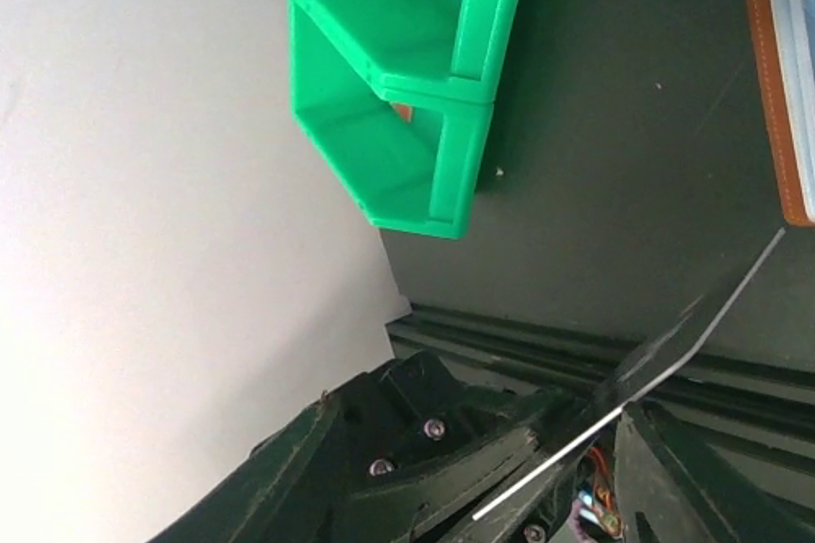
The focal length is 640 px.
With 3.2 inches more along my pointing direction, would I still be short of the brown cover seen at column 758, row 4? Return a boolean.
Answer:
True
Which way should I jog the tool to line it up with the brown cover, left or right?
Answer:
right
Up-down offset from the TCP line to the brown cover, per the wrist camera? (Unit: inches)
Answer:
1.5 up
